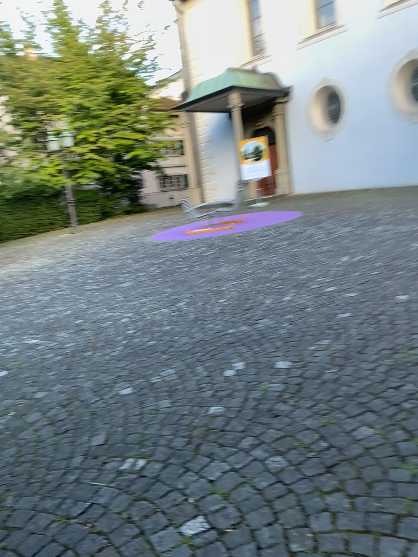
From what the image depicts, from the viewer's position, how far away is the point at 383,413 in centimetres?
225

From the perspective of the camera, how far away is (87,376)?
3.45m

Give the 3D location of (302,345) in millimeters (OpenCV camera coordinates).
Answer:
(676, 526, 3307)

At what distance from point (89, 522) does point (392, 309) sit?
2749mm

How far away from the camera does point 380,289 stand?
167 inches

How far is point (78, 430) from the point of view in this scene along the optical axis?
8.77 ft

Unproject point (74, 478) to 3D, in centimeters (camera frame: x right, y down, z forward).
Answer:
(-64, 99, 222)

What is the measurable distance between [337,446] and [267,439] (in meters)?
0.34

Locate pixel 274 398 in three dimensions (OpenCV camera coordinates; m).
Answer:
(0.38, 0.72, 2.63)

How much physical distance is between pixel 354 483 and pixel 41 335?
370cm

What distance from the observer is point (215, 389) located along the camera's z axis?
288 cm

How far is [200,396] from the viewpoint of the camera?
2830 millimetres

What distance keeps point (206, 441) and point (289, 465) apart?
19.0 inches

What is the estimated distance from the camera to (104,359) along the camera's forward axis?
374 cm

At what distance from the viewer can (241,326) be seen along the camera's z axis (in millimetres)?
3920

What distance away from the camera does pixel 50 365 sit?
3830 mm

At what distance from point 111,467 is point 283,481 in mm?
855

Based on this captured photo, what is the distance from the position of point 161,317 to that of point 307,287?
59.7 inches
